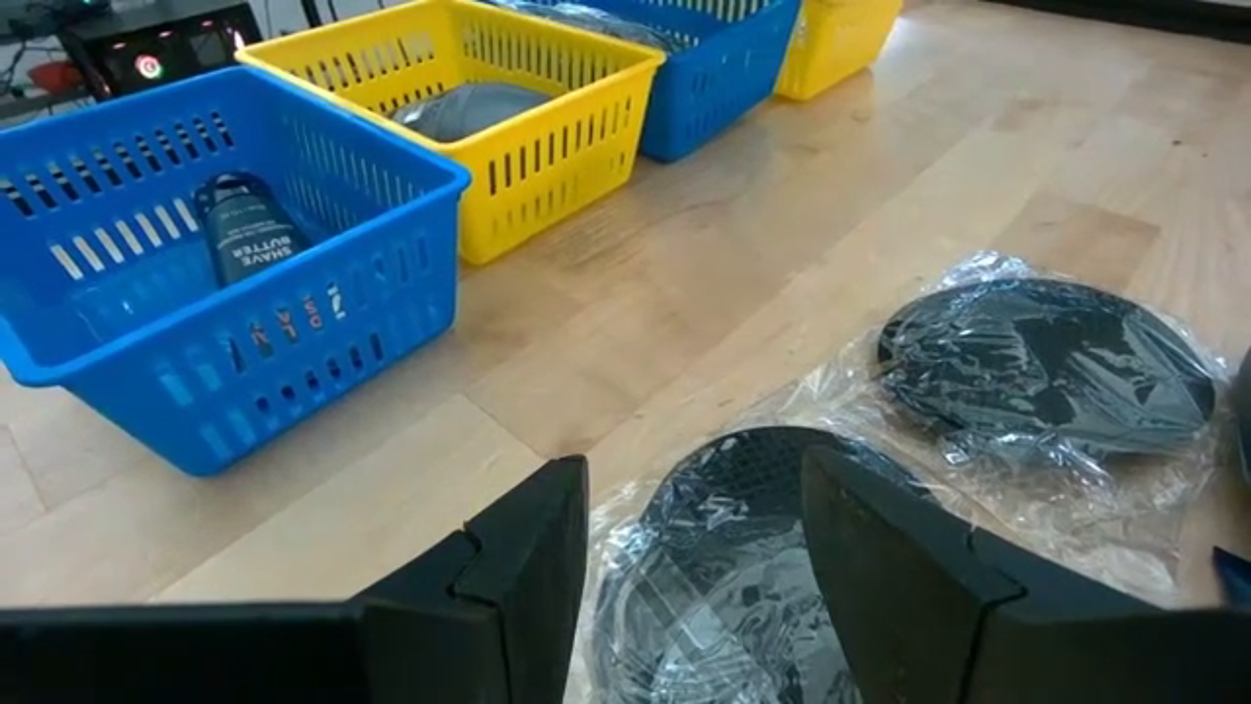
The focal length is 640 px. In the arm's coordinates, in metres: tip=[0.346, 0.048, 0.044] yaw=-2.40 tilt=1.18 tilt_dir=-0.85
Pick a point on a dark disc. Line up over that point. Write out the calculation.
Dark disc: at (1031, 360)
Where the gripper would land: (667, 606)
Error right in the picture ≈ 0.111 m
Error up in the picture ≈ 0.071 m
Picture right, in the arm's axes = (cos(yaw), sin(yaw)) = (cos(-2.40), sin(-2.40)) = (-0.737, -0.675)
Picture up, in the arm's axes = (-sin(yaw), cos(yaw)) = (0.675, -0.737)
Move = error right × picture right + error up × picture up = 0.111 × (-0.737, -0.675) + 0.071 × (0.675, -0.737) = (-0.034, -0.127) m
Goal = tip + move = (0.346, 0.048) + (-0.034, -0.127) = (0.312, -0.079) m
Distance to move = √((-0.034)² + (-0.127)²) = 0.131 m
Lined up before the move (within 0.02 m)? 0.131 ≥ 0.02, so no
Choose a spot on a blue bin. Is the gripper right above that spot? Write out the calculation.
Blue bin: at (206, 364)
Where the gripper would land: (667, 606)
Error right in the picture ≈ -0.115 m
Error up in the picture ≈ 0.047 m
Picture right, in the arm's axes = (cos(yaw), sin(yaw)) = (cos(-2.40), sin(-2.40)) = (-0.737, -0.675)
Picture up, in the arm's axes = (-sin(yaw), cos(yaw)) = (0.675, -0.737)
Move = error right × picture right + error up × picture up = -0.115 × (-0.737, -0.675) + 0.047 × (0.675, -0.737) = (0.116, 0.043) m
Goal = tip + move = (0.346, 0.048) + (0.116, 0.043) = (0.462, 0.091) m
Distance to move = √(0.116² + 0.043²) = 0.124 m
Lined up (within 0.02 m)? 0.124 ≥ 0.02, so no
